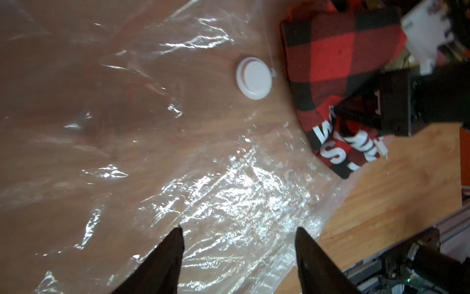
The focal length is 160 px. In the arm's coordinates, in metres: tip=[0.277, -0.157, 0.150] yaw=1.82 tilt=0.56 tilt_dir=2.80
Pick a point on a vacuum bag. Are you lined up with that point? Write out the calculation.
Vacuum bag: at (101, 127)
Spot straight below the gripper: (203, 182)
Gap right in the image: about -0.112 m
Gap up in the image: about 0.067 m
Image right, in the arm's axes = (cos(yaw), sin(yaw)) = (cos(1.82), sin(1.82)) = (-0.247, 0.969)
Image up, in the arm's axes = (-sin(yaw), cos(yaw)) = (-0.969, -0.247)
Move = gap right * image right + gap up * image up = -0.112 * (-0.247, 0.969) + 0.067 * (-0.969, -0.247) = (-0.037, -0.125) m
New position = tip + move = (0.277, -0.157) + (-0.037, -0.125) = (0.240, -0.282) m
Length of the move = sqrt((-0.037)^2 + (-0.125)^2) = 0.130 m
Lined up (within 0.02 m)? 0.130 >= 0.02, so no
